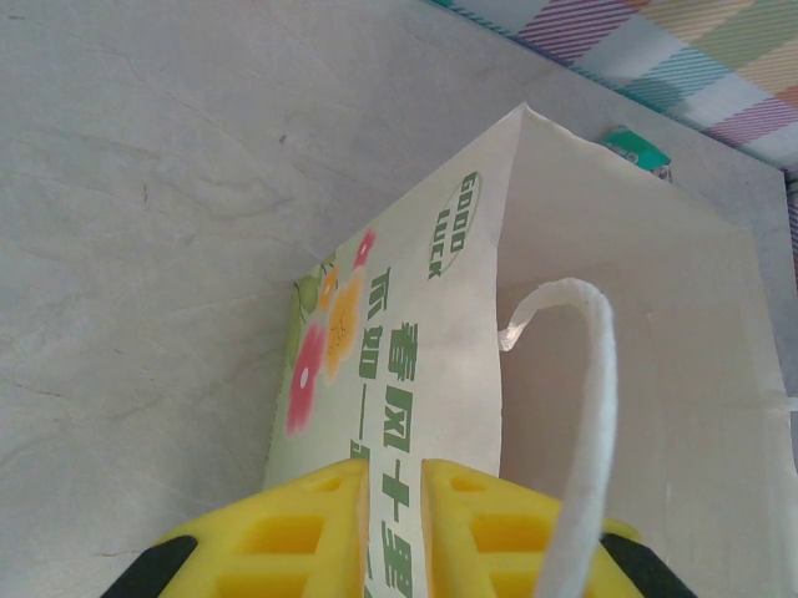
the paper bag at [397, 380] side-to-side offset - 1 millimetre to the right
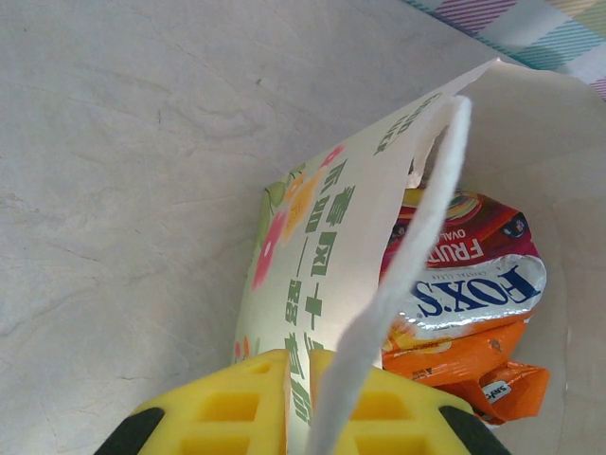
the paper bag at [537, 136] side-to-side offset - 131 millimetres to the right
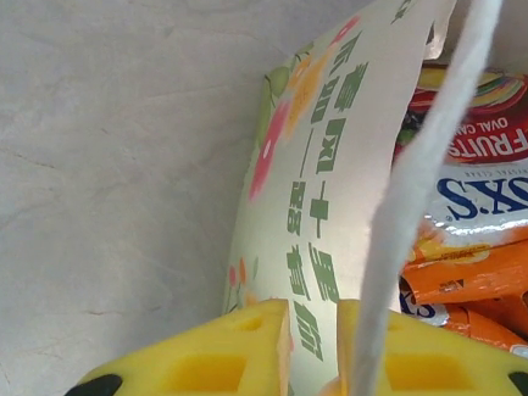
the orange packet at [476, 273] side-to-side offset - 57 millimetres to the right
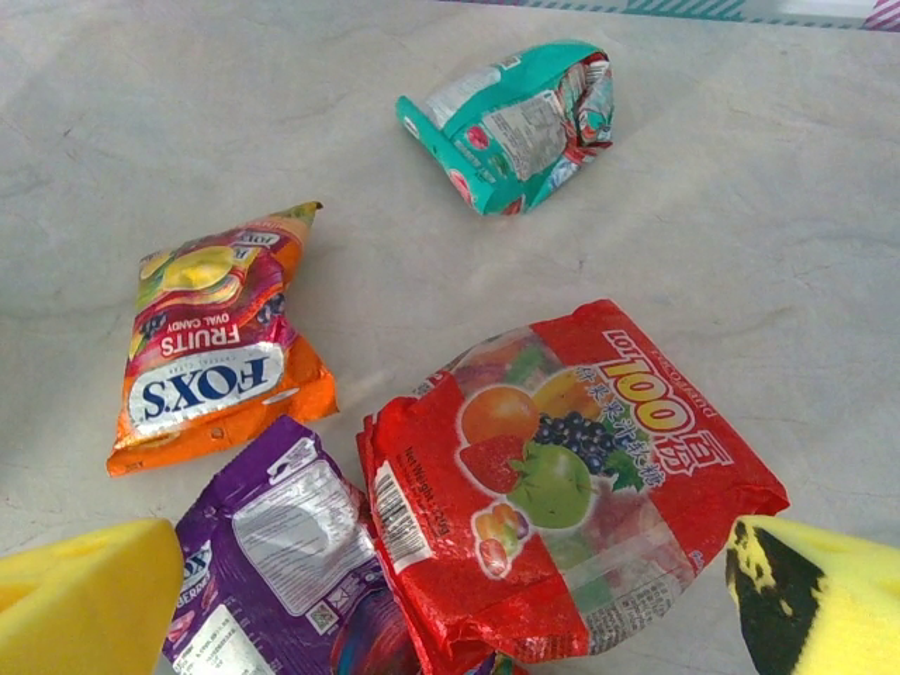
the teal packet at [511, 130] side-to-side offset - 40 millimetres to the right
